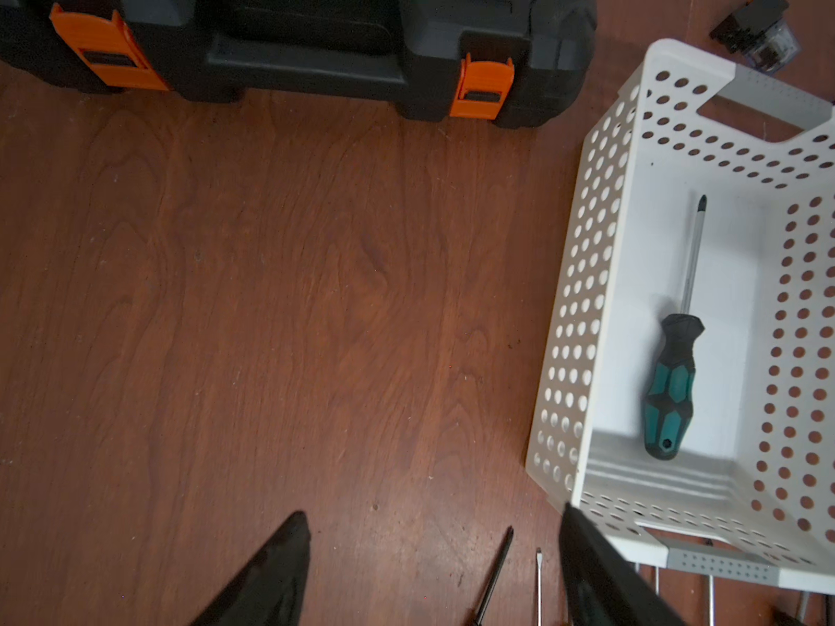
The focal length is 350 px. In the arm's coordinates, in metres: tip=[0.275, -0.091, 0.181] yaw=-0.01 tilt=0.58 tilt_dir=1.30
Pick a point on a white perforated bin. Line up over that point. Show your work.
White perforated bin: pixel (766, 481)
Where the gripper would land: (395, 418)
Gap right in the picture ~ 0.296 m
Gap up in the picture ~ -0.050 m
Picture right, in the arm's axes = (cos(yaw), sin(yaw)) = (cos(-0.01), sin(-0.01)) = (1.000, -0.010)
Picture up, in the arm's axes = (-sin(yaw), cos(yaw)) = (0.010, 1.000)
Move = gap right * picture right + gap up * picture up = 0.296 * (1.000, -0.010) + (-0.050) * (0.010, 1.000) = (0.295, -0.053) m
Target = tip + move = (0.275, -0.091) + (0.295, -0.053) = (0.570, -0.144) m
Distance to move = sqrt(0.295**2 + (-0.053)**2) = 0.300 m
Lined up before the move (within 0.02 m)? 0.300 >= 0.02, so no
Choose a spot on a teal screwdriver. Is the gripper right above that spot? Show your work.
Teal screwdriver: pixel (669, 396)
Where the gripper would land: (395, 418)
Gap right in the picture ~ 0.211 m
Gap up in the picture ~ 0.014 m
Picture right, in the arm's axes = (cos(yaw), sin(yaw)) = (cos(-0.01), sin(-0.01)) = (1.000, -0.010)
Picture up, in the arm's axes = (-sin(yaw), cos(yaw)) = (0.010, 1.000)
Move = gap right * picture right + gap up * picture up = 0.211 * (1.000, -0.010) + 0.014 * (0.010, 1.000) = (0.211, 0.012) m
Target = tip + move = (0.275, -0.091) + (0.211, 0.012) = (0.486, -0.079) m
Distance to move = sqrt(0.211**2 + 0.012**2) = 0.211 m
Lined up (within 0.02 m)? 0.211 >= 0.02, so no
